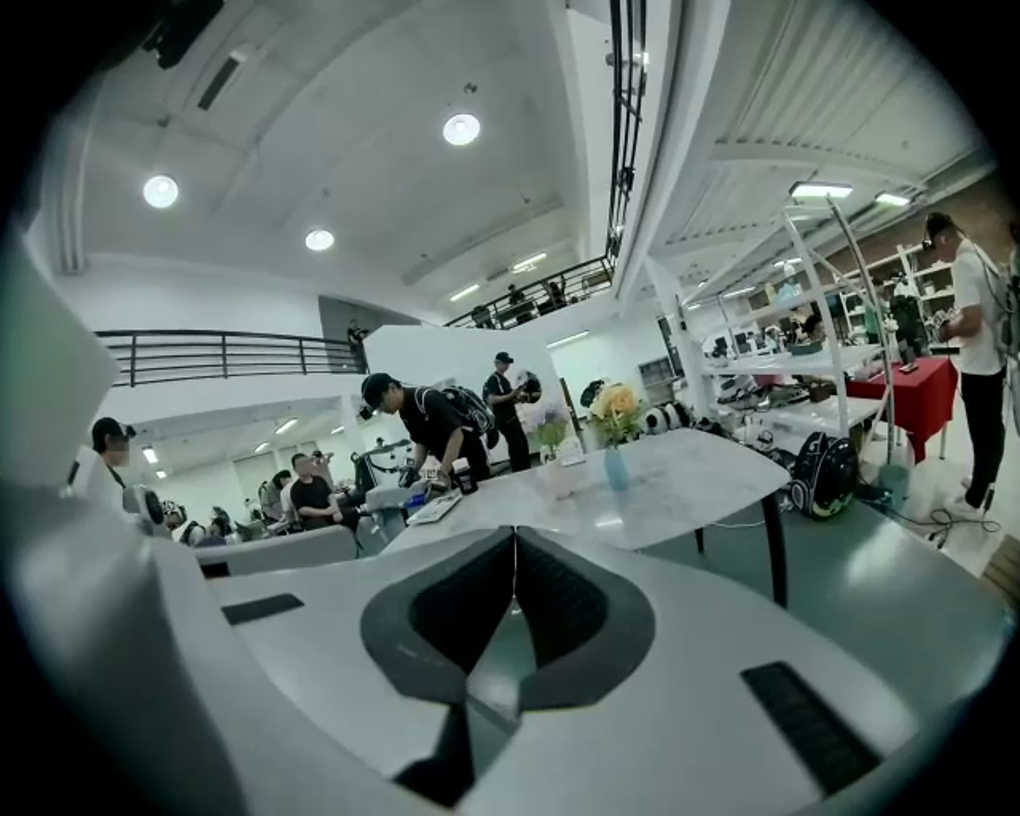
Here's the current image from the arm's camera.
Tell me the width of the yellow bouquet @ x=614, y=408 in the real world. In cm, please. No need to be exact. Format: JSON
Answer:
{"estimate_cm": 13}
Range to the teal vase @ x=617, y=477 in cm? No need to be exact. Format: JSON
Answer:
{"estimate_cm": 64}
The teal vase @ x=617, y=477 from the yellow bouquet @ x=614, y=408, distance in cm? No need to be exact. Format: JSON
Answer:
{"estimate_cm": 21}
